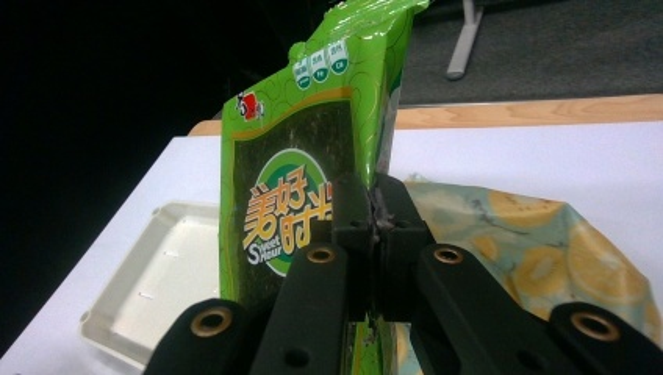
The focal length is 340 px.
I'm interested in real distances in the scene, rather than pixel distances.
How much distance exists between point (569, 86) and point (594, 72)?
0.095 metres

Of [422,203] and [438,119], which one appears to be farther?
[438,119]

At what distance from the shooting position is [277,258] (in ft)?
0.482

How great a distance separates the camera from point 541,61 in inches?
50.67

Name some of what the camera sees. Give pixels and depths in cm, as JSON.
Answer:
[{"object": "bag", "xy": [540, 250], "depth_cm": 26.1}, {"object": "green packet", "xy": [290, 180], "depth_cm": 15.1}]

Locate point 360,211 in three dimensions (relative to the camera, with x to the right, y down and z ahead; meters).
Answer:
(0.007, 0.006, 0.085)

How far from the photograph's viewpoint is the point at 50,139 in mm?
1003

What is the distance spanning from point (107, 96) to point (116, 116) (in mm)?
71

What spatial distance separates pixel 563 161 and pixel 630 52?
1215mm

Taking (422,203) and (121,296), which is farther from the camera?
(121,296)

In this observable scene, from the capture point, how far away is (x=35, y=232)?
967 mm

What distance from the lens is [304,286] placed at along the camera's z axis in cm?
6.3

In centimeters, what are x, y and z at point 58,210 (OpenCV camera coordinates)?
(-82.4, 7.0, 102.0)

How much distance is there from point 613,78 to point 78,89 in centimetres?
174.2

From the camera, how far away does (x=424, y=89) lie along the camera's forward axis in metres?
1.468

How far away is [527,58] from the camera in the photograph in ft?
4.340

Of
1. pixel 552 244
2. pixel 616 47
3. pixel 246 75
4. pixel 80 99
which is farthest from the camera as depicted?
pixel 246 75

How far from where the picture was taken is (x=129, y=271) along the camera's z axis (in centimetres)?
48.0
